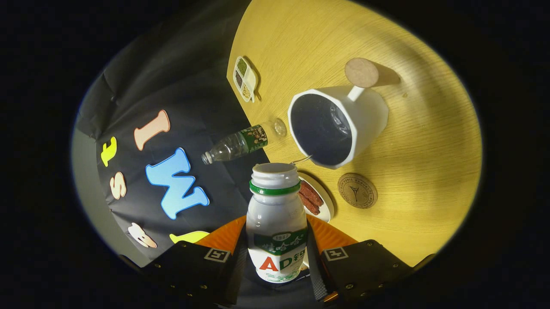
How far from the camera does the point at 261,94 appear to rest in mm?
359

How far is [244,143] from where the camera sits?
30.9 cm

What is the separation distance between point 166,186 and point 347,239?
819 mm

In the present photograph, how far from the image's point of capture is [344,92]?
0.088 m

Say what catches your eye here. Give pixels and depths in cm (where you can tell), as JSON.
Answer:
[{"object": "yellow wooden table", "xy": [420, 141]}, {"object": "round brown coaster", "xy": [358, 190], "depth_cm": 21.9}, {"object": "white angular cup", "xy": [370, 116], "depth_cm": 9.1}, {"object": "white juice bottle", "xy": [276, 218], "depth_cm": 9.4}, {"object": "small white plate", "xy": [325, 198], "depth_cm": 28.8}, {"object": "clear plastic water bottle", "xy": [241, 143]}]

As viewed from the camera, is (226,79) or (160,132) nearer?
(160,132)

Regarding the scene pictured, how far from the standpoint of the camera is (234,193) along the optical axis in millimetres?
641

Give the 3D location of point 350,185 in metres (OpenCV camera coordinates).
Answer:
(0.132, 0.053, 0.232)

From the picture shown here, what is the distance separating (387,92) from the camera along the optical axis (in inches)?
4.17

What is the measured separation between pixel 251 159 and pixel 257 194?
60.1 cm

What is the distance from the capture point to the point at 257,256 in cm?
10.0

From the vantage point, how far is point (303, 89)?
0.751ft

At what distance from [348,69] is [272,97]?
1.014ft

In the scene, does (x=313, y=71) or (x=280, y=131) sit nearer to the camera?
(x=313, y=71)

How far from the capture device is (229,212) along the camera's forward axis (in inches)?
24.41

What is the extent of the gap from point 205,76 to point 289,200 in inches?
39.83

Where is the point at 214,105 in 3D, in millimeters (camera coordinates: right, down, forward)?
(-364, -352, 681)

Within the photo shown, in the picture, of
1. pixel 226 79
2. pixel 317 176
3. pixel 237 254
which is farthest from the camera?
pixel 226 79
